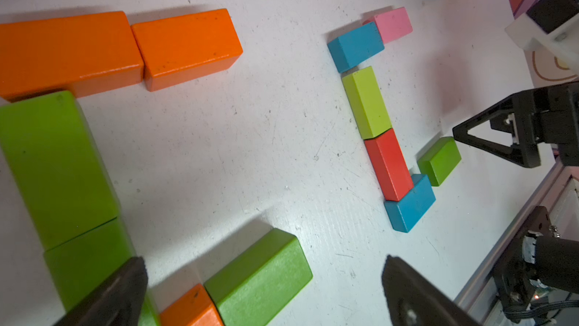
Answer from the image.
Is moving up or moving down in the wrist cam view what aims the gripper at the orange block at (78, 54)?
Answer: up
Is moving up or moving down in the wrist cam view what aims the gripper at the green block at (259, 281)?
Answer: down
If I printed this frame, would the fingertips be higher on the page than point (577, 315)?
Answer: yes
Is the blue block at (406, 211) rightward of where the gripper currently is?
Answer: yes
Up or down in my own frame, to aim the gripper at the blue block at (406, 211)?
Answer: down
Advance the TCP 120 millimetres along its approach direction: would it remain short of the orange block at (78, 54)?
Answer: no
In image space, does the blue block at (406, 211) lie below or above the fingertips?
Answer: above
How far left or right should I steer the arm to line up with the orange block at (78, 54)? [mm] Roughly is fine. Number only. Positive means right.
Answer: -86
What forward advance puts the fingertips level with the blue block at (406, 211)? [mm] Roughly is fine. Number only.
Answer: 114
